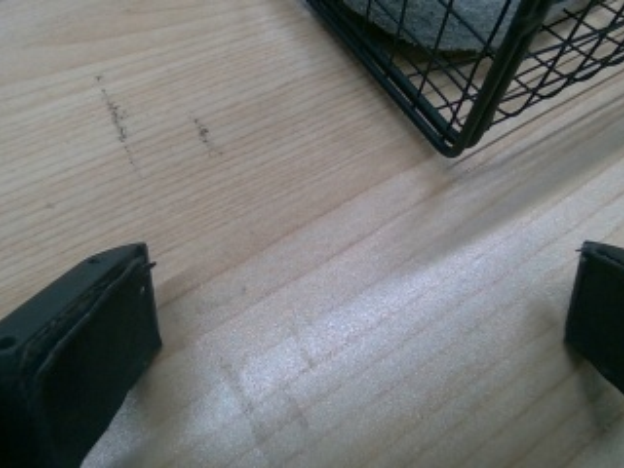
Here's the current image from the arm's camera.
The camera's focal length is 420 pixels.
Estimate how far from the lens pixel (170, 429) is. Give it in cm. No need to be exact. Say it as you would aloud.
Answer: Nine centimetres.
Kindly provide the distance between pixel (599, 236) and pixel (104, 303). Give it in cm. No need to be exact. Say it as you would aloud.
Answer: Eleven centimetres.
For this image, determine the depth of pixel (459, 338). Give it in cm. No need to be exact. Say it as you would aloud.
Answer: Ten centimetres.
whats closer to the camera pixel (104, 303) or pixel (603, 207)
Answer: Pixel (104, 303).
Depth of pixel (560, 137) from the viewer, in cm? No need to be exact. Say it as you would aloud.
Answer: Twelve centimetres.
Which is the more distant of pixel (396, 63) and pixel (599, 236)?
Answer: Pixel (396, 63).
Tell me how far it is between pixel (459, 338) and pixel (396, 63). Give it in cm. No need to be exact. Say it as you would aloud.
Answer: Nine centimetres.
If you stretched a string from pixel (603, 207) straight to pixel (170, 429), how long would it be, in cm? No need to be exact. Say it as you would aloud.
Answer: Twelve centimetres.
